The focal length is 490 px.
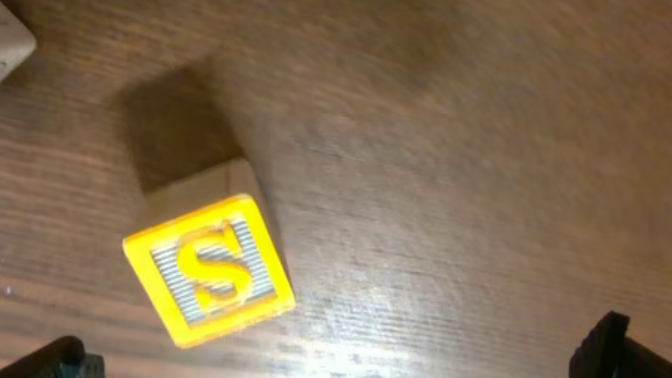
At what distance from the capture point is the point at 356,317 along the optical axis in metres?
0.164

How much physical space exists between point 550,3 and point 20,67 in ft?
0.484

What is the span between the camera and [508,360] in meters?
0.184

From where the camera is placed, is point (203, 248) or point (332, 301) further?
point (332, 301)

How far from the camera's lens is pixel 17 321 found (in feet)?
0.456

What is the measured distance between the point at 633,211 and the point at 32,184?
195mm

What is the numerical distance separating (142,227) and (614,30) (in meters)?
0.149

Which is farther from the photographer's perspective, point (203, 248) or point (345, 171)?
point (345, 171)

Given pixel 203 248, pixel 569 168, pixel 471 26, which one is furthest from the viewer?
pixel 569 168

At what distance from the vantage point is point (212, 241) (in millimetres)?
111

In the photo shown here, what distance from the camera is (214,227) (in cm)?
11.0

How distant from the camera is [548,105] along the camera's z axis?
15.5cm

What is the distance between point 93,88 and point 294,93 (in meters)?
0.054

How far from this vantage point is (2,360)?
0.142 m

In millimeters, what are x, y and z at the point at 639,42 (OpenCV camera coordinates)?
(95, -46, 155)

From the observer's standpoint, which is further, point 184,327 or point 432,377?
point 432,377

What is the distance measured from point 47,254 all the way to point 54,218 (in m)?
0.011

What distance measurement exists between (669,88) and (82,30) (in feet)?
0.588

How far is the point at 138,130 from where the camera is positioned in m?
0.130

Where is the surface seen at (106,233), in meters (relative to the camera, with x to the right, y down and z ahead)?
(-0.066, 0.013, 0.137)

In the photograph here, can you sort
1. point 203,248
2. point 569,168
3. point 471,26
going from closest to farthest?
point 203,248 → point 471,26 → point 569,168

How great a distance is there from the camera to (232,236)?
111 millimetres

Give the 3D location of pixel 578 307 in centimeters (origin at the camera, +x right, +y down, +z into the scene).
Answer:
(9.0, 4.4, 18.4)
